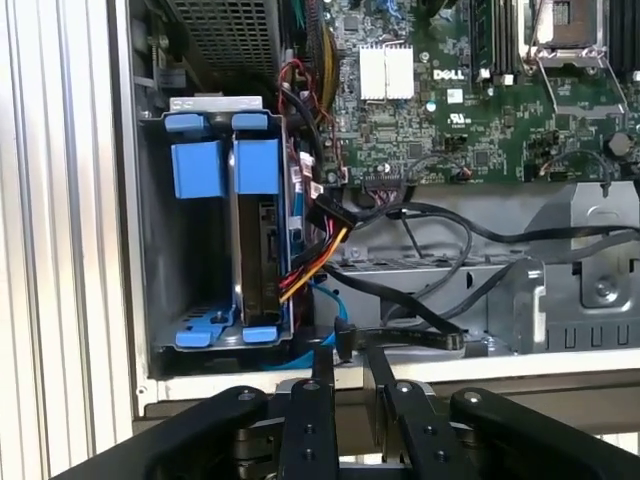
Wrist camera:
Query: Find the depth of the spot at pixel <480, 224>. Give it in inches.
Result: 13.9
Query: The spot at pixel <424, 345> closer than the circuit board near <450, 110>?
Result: Yes.
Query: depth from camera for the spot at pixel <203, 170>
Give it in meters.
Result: 0.191
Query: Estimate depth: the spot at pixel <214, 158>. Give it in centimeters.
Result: 19.2
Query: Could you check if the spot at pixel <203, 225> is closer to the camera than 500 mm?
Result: Yes.
